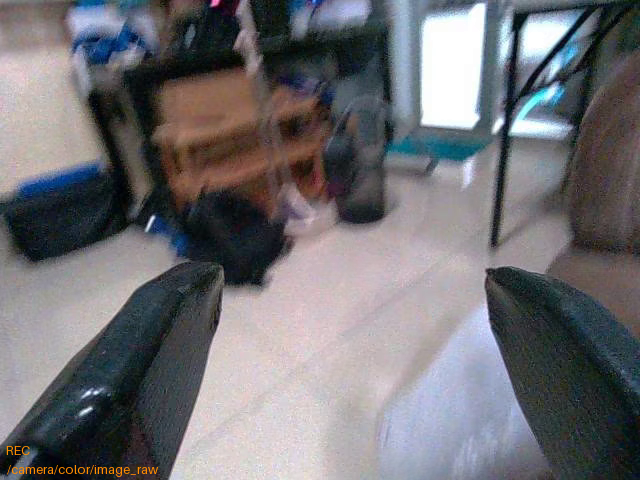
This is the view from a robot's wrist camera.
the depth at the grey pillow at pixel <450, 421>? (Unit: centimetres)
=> 53.9 centimeters.
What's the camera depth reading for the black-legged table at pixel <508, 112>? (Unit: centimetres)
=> 105.4 centimeters.
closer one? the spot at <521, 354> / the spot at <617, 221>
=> The spot at <521, 354>.
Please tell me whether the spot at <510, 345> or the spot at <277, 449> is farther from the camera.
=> The spot at <277, 449>.
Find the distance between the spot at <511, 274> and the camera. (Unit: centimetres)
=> 9.5 centimeters.
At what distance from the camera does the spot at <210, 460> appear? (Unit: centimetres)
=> 80.2 centimeters.
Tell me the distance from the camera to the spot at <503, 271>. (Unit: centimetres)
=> 9.9 centimeters.
